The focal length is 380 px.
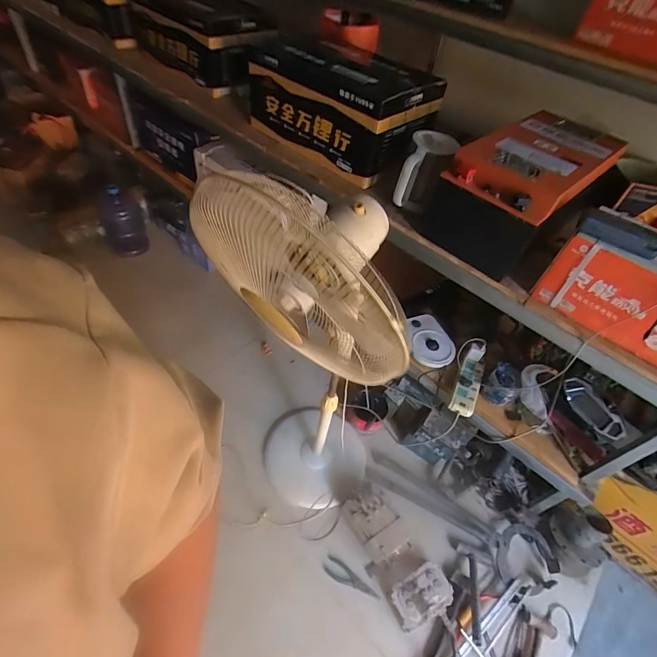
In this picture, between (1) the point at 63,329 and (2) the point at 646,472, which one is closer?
(1) the point at 63,329

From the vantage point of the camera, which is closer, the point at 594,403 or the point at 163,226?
the point at 594,403

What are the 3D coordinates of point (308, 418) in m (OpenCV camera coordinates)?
(-0.080, 0.356, 1.472)

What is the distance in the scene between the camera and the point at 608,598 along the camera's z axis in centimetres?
125.4

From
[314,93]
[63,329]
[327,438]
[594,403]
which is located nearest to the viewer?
[63,329]

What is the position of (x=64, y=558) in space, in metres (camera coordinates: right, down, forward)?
(-0.106, 0.093, 0.146)

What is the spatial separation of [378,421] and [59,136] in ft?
7.43

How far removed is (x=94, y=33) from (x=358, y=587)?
222.6 centimetres

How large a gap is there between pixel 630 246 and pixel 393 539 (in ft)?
3.24

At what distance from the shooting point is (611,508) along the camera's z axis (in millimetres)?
1201

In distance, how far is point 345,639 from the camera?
1.10 metres

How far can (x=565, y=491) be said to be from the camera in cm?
116.2

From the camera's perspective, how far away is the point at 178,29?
45.97 inches

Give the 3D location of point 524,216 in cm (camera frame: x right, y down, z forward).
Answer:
(43.1, -24.4, 85.7)

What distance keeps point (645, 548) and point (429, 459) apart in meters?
0.68

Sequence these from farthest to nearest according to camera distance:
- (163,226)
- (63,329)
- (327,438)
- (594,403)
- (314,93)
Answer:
(163,226) > (327,438) > (594,403) > (314,93) > (63,329)

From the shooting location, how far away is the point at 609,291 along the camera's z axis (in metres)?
0.81

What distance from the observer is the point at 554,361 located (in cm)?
130.2

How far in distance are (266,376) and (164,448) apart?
1.57m

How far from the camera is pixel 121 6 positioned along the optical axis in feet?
4.17

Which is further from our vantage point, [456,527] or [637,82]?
[456,527]

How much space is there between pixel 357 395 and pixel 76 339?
1.46 meters

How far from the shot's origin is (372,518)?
118.0cm
